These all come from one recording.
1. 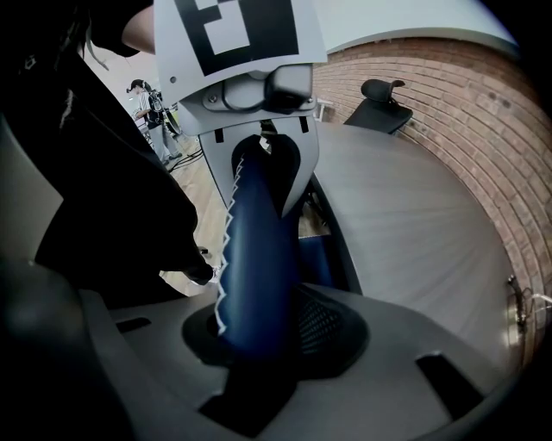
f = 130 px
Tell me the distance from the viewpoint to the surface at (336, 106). about 118.0 cm
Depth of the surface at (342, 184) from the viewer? about 17.5 cm
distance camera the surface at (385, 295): about 8.6 cm
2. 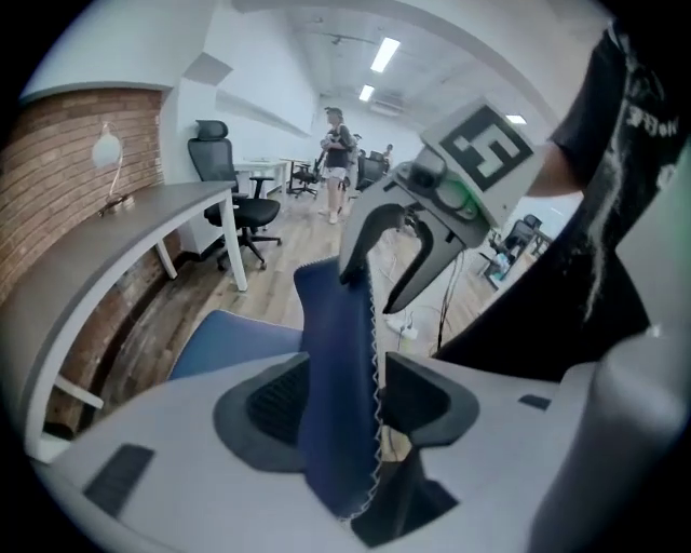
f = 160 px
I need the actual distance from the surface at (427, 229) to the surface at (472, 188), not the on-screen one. about 5.3 cm
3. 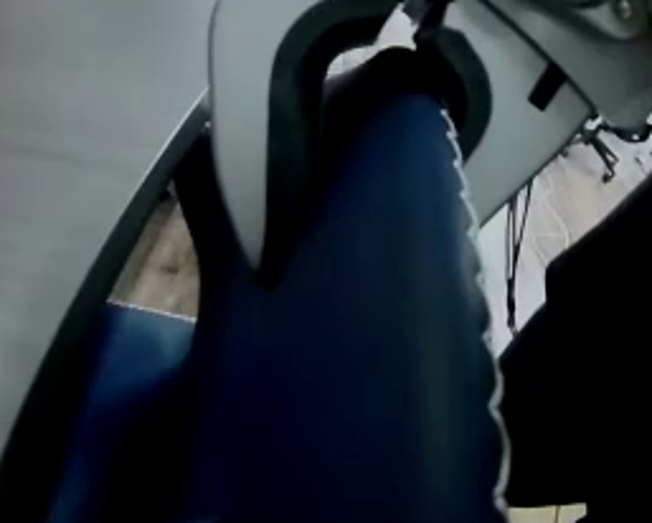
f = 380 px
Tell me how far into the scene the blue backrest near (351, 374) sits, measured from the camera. about 9.3 cm
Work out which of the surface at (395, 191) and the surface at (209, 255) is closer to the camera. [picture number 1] the surface at (395, 191)
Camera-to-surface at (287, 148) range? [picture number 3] about 11.0 cm
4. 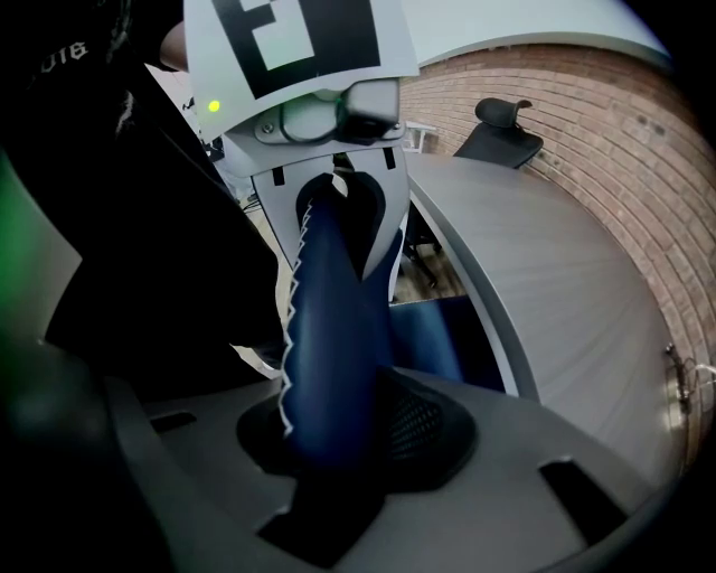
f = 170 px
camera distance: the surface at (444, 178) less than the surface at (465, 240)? nope
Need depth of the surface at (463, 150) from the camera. about 68.0 cm
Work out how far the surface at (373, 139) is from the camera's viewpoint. about 7.9 cm
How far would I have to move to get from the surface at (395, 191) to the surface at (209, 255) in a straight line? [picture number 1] about 104.9 cm
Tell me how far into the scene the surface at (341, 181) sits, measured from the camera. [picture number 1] about 18.0 cm
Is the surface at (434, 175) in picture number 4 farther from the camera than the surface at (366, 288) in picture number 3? yep
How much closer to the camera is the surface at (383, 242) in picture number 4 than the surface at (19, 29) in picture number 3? 8.9 cm
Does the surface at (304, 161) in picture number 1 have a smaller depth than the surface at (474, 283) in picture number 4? yep
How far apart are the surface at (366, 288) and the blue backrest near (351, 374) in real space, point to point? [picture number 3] about 2.3 cm
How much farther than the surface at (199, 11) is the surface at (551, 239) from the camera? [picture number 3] about 131.0 cm
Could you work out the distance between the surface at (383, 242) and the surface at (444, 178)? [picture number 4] about 27.8 cm
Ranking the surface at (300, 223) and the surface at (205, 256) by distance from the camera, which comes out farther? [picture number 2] the surface at (300, 223)
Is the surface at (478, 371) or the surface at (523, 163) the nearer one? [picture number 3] the surface at (478, 371)
